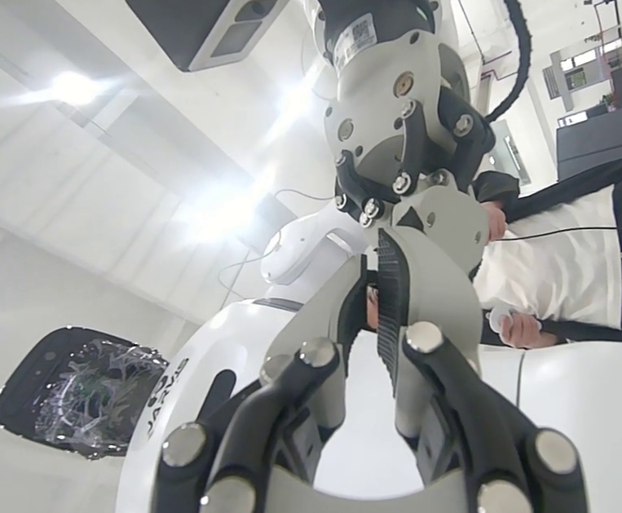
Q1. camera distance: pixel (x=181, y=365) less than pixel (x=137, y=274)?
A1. Yes.

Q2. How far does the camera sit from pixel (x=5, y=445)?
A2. About 14.2 feet.

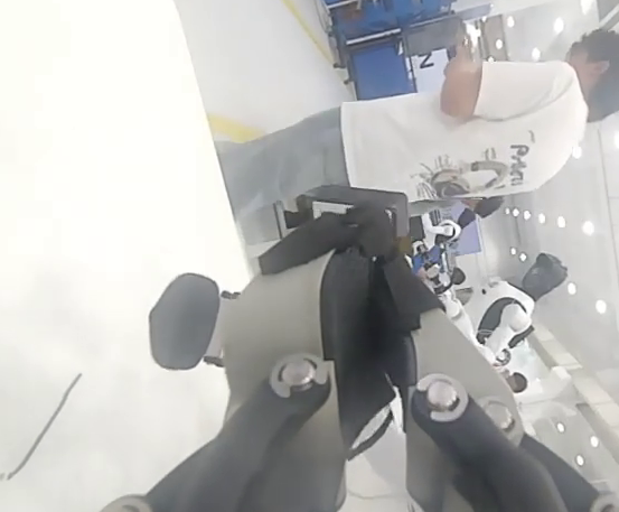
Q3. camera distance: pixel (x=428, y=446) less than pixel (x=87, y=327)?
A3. Yes.

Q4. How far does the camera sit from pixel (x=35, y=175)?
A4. About 1.4 feet.

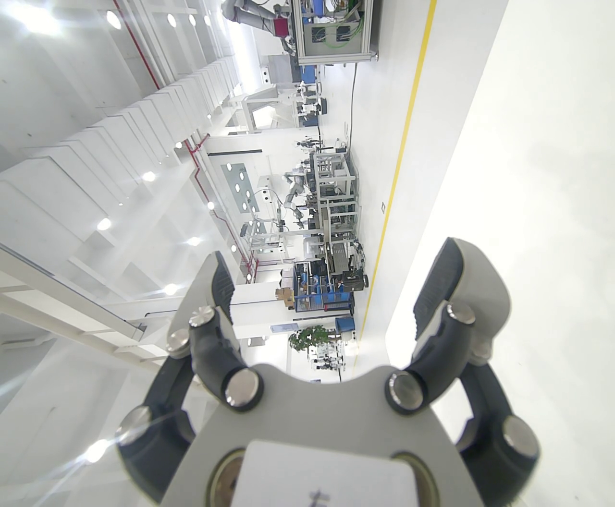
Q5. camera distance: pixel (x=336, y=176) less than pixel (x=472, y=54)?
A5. No.

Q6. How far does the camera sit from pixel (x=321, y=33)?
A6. About 7.7 feet.

